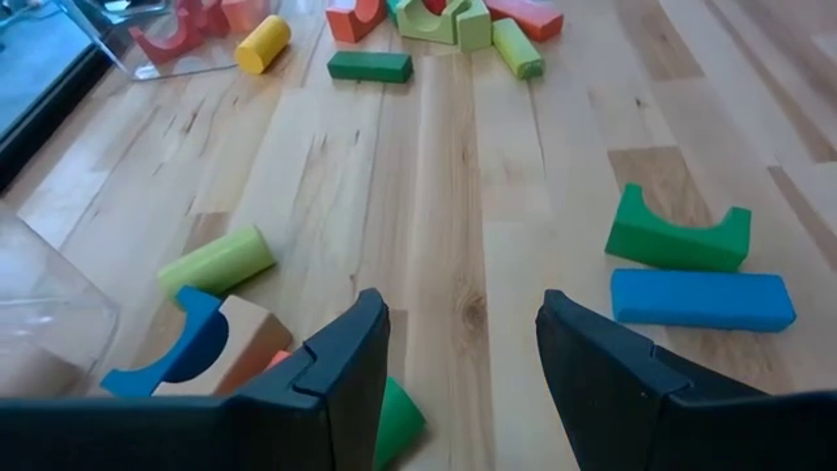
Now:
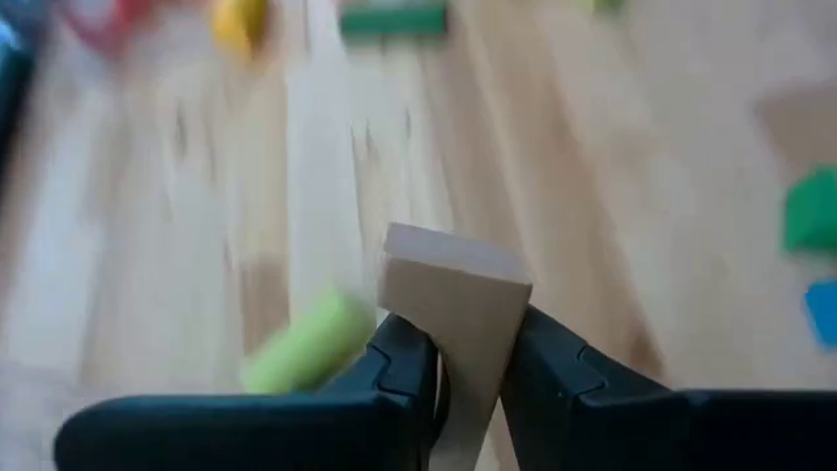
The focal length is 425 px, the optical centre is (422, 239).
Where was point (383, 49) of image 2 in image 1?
[357, 89]
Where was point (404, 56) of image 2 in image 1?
[370, 96]
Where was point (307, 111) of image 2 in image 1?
[288, 120]
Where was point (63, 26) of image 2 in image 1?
[135, 42]
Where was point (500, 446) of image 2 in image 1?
hidden
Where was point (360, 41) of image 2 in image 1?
[341, 82]
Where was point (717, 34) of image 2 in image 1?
[598, 110]
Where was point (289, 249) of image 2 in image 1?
[238, 206]
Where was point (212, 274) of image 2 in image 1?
[174, 215]
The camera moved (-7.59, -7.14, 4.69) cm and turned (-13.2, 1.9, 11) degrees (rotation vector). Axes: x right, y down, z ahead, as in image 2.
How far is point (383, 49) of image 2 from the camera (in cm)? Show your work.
In image 1: (357, 89)
Lens distortion: small
Corrected for the turn = (357, 89) rotated by (13.2, -1.9, -11) degrees = (293, -15)
Shift in x = 293 − 383 = -90 px
Pixels from centre = 293 − 422 = -129 px
Depth = (focal length × move right − pixels from centre × move ahead) ÷ shift = (425 × (-7.59) − (-129) × 4.69) ÷ (-90) = (-3225.75 − (-605.01)) ÷ (-90) = -2620.74 ÷ (-90) = 29.1 cm
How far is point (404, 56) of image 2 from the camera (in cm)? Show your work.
In image 1: (370, 96)
Lens distortion: small
Corrected for the turn = (370, 96) rotated by (13.2, -1.9, -11) degrees = (309, -9)
Shift in x = 309 − 404 = -95 px
Pixels from centre = 309 − 422 = -113 px
Depth = (focal length × move right − pixels from centre × move ahead) ÷ shift = (425 × (-7.59) − (-113) × 4.69) ÷ (-95) = (-3225.75 − (-529.97)) ÷ (-95) = -2695.78 ÷ (-95) = 28.4 cm
